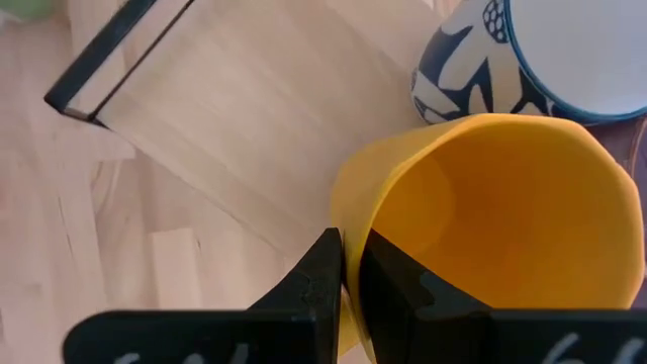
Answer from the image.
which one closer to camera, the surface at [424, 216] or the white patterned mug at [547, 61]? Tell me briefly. Looks like the white patterned mug at [547, 61].
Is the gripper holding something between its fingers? Yes, it is.
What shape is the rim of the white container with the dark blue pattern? Round
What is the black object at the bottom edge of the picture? A robot gripper
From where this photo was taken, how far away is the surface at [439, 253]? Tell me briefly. About 17.1 centimeters from the camera.
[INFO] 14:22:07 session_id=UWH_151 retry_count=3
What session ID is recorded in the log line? The session ID is UWH_151.
